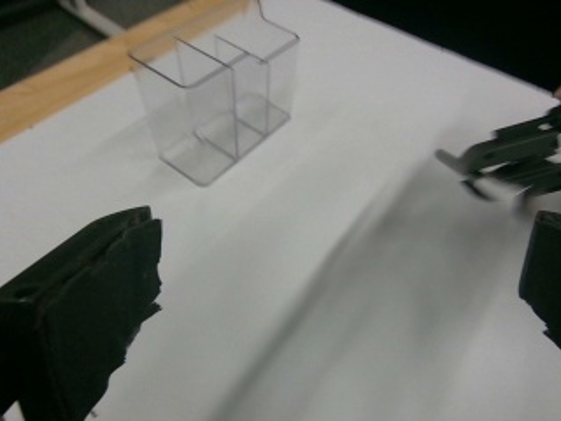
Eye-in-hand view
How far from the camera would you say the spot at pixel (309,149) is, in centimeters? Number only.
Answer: 36.6
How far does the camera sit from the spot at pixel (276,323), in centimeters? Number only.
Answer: 26.4
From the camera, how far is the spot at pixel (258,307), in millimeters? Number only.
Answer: 271
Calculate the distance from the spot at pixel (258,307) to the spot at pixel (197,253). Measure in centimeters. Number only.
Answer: 6.5
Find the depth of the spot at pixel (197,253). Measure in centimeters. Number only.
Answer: 29.5
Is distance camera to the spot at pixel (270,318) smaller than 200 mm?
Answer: no
